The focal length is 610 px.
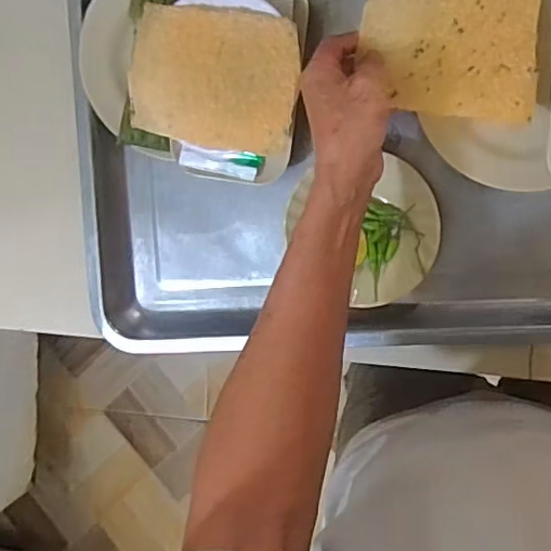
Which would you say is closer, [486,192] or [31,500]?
[486,192]

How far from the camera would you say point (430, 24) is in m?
0.412

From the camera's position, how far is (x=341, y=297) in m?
0.384

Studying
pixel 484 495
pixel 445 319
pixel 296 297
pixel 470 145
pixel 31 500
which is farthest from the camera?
pixel 31 500

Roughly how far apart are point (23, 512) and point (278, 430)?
132.4 cm

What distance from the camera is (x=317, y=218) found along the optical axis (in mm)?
370

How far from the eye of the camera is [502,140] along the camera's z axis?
1.466 ft

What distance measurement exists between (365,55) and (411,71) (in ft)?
0.119

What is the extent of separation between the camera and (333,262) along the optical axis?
14.81 inches

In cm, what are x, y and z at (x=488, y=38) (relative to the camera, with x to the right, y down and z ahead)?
(15.7, -17.4, 41.1)

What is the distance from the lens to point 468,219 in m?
0.492

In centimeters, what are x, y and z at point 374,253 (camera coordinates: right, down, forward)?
(8.4, -2.0, 50.0)

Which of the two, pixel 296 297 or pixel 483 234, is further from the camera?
pixel 483 234

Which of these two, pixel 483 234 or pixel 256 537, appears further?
pixel 483 234

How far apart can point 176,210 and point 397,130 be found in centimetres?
20.8

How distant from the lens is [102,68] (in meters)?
0.522

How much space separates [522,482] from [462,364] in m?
0.192

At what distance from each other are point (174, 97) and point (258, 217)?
12.4 cm

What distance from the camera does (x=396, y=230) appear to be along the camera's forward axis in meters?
0.495

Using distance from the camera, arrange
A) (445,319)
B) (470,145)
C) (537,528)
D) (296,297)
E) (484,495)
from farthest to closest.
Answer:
(445,319) > (470,145) > (296,297) > (484,495) > (537,528)

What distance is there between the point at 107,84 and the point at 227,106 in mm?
126

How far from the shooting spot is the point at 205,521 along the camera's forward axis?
0.343 meters

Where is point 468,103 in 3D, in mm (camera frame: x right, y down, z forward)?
(143, -128, 423)
